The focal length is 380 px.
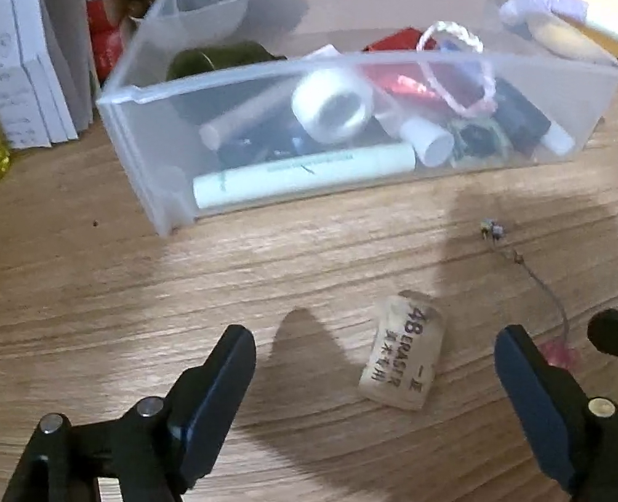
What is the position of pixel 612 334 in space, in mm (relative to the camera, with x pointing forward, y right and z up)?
(92, 97, -30)

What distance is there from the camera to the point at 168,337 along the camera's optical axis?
5.74 inches

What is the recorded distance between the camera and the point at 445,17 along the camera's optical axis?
0.827 feet

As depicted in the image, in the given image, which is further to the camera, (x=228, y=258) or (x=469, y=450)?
(x=228, y=258)

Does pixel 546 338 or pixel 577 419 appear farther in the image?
pixel 546 338

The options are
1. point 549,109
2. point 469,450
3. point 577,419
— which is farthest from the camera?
point 549,109

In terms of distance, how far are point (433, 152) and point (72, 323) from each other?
0.19 m

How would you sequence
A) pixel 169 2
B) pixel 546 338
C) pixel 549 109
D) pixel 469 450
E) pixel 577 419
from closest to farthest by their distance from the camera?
pixel 577 419 < pixel 469 450 < pixel 546 338 < pixel 549 109 < pixel 169 2

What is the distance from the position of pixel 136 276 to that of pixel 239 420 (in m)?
0.08

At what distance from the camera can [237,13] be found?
0.23 meters

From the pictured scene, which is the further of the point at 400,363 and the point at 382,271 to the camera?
the point at 382,271

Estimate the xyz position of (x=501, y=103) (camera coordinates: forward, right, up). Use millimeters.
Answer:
(149, 88, 69)

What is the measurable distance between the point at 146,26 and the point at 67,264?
0.13 m

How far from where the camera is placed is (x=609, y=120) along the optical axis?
0.23 m

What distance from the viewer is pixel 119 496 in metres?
0.11

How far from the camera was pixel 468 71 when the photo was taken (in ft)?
0.43

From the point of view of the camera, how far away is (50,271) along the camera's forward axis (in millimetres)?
167

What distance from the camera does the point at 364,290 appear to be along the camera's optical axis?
15.4 centimetres

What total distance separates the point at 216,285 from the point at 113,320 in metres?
0.05

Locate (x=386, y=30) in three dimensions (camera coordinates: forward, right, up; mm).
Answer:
(259, 56, 175)

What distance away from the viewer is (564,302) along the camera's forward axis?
141mm

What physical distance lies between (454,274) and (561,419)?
0.10 meters

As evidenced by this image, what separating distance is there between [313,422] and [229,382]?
0.05m
